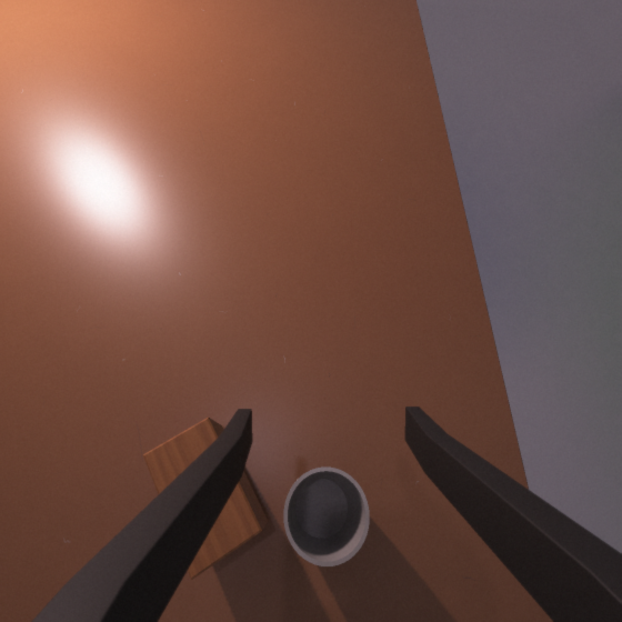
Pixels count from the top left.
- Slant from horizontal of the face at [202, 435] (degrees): 0 degrees
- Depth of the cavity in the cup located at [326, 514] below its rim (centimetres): 5 centimetres
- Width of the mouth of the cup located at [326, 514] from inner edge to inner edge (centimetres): 5 centimetres
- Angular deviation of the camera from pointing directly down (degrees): 25 degrees
